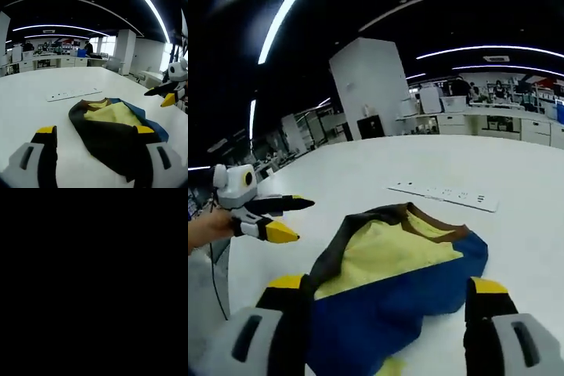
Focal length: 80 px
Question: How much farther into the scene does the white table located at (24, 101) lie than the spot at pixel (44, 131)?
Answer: The front-to-back separation from the spot at pixel (44, 131) back to the white table located at (24, 101) is 0.18 metres.

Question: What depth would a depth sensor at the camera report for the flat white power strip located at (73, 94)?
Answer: Looking through the camera, the flat white power strip located at (73, 94) is about 0.38 metres away.

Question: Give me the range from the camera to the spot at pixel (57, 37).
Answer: The distance from the camera to the spot at pixel (57, 37) is 4.70 metres.

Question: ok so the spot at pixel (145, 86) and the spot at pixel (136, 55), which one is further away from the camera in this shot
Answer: Given the spot at pixel (145, 86) and the spot at pixel (136, 55), the farther one from the lens is the spot at pixel (136, 55).

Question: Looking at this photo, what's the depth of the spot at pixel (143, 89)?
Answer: The camera is separated from the spot at pixel (143, 89) by 0.59 metres.

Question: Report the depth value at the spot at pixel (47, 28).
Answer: The estimated depth of the spot at pixel (47, 28) from the camera is 3.43 metres.

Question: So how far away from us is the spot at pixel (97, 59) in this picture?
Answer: The z-distance from the camera to the spot at pixel (97, 59) is 2.52 metres.

